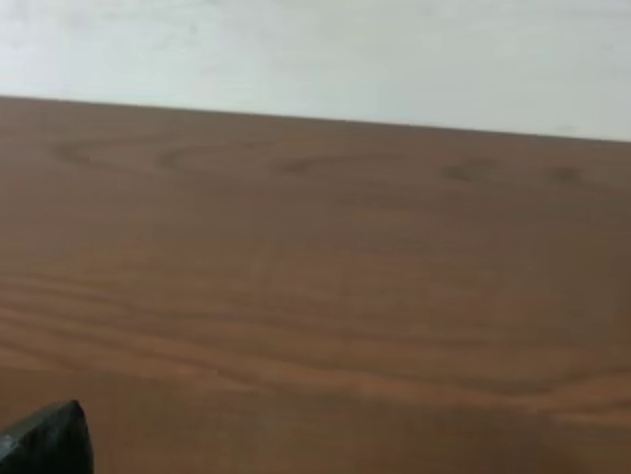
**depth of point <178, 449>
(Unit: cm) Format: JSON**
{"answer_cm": 30.6}

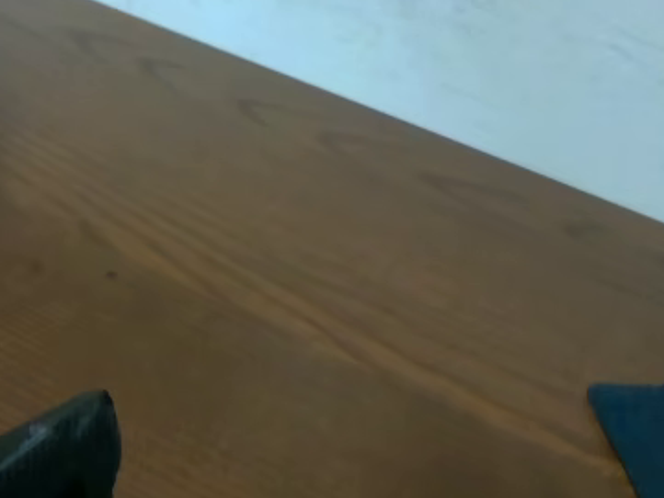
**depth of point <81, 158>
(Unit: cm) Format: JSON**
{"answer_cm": 44.7}

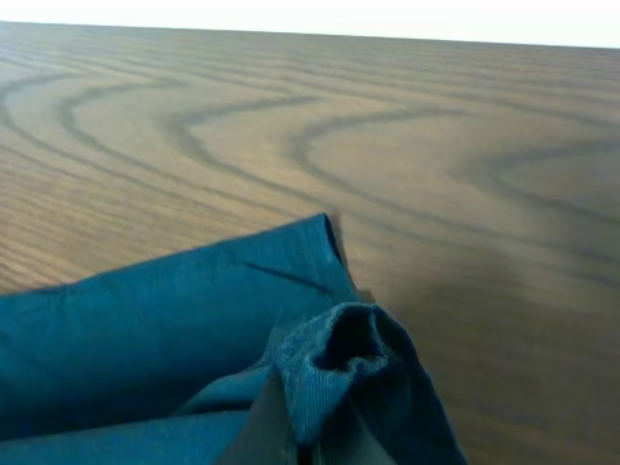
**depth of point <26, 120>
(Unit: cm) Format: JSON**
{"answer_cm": 33.3}

